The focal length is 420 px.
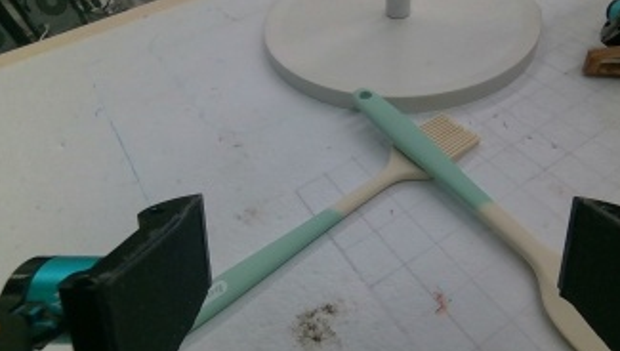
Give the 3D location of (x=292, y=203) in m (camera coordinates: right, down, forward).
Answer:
(-0.009, 0.015, 0.223)

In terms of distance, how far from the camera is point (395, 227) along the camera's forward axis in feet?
0.67

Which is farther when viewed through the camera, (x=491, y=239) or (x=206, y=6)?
(x=206, y=6)

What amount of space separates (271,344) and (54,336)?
11.8 centimetres

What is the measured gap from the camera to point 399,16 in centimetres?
31.1

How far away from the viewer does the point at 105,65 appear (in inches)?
13.48

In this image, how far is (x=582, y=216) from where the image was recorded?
8.5 centimetres

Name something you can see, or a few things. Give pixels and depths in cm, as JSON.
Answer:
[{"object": "brush", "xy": [319, 229], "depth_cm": 20.5}, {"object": "spatula", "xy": [474, 199], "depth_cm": 19.6}]

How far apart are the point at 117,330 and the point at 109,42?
1.179 ft

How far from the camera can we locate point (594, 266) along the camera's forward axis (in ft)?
0.27

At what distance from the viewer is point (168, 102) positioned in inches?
11.73

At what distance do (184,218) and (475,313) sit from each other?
0.14 meters

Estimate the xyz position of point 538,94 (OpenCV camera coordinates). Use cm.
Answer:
(14.6, -5.2, 25.4)

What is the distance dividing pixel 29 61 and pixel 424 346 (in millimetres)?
375

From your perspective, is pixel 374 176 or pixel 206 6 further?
pixel 206 6

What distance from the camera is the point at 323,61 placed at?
0.947 feet

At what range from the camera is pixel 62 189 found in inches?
9.98

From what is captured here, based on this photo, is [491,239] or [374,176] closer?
[491,239]
